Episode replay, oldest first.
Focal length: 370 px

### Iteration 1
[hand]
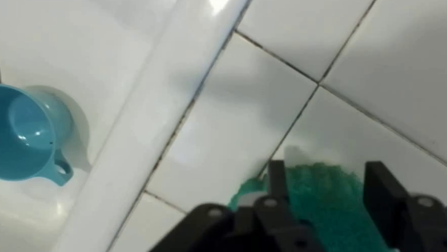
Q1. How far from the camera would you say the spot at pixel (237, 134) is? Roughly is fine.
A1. Approximately 222 mm.


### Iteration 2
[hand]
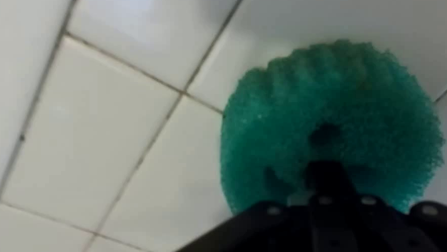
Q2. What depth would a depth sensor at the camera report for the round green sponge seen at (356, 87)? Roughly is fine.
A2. Approximately 137 mm.

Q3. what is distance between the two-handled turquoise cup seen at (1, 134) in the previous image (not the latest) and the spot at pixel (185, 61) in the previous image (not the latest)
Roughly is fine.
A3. Approximately 297 mm.

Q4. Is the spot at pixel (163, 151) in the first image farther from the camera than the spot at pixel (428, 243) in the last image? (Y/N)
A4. Y.

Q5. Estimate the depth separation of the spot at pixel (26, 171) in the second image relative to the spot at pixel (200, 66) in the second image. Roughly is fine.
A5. Approximately 32 mm.

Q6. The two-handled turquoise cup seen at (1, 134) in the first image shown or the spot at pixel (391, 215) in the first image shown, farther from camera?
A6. The two-handled turquoise cup seen at (1, 134) in the first image shown.

